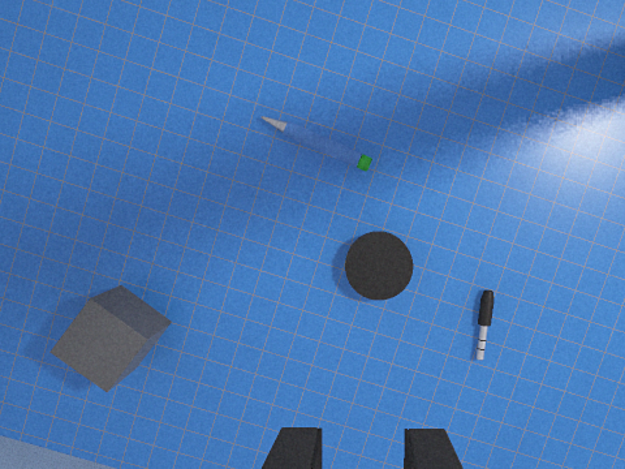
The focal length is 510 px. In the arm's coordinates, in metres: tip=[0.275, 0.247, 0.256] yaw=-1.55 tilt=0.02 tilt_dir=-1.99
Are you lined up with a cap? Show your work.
Cap: at (378, 266)
Where the gripper would land: (357, 266)
Offset right in the picture ~ 0.016 m
Offset up in the picture ~ 0.000 m
Picture right, in the arm's axes = (cos(yaw), sin(yaw)) = (cos(-1.55), sin(-1.55)) = (0.021, -1.000)
Picture up, in the arm's axes = (-sin(yaw), cos(yaw)) = (1.000, 0.021)
Move = offset right * picture right + offset up * picture up = 0.016 * (0.021, -1.000) + 0.000 * (1.000, 0.021) = (0.000, -0.016) m
Target = tip + move = (0.275, 0.247) + (0.000, -0.016) = (0.275, 0.231) m
Length of the move = sqrt(0.000**2 + (-0.016)**2) = 0.016 m
Lined up (within 0.02 m)? 0.016 < 0.02, so yes
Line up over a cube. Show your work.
Cube: at (111, 336)
Where the gripper would land: (357, 266)
Offset right in the picture ~ -0.177 m
Offset up in the picture ~ -0.046 m
Picture right, in the arm's axes = (cos(yaw), sin(yaw)) = (cos(-1.55), sin(-1.55)) = (0.021, -1.000)
Picture up, in the arm's axes = (-sin(yaw), cos(yaw)) = (1.000, 0.021)
Move = offset right * picture right + offset up * picture up = -0.177 * (0.021, -1.000) + (-0.046) * (1.000, 0.021) = (-0.050, 0.176) m
Target = tip + move = (0.275, 0.247) + (-0.050, 0.176) = (0.225, 0.423) m
Length of the move = sqrt((-0.050)**2 + 0.176**2) = 0.183 m
Lined up before moving (within 0.02 m)? 0.183 >= 0.02, so no
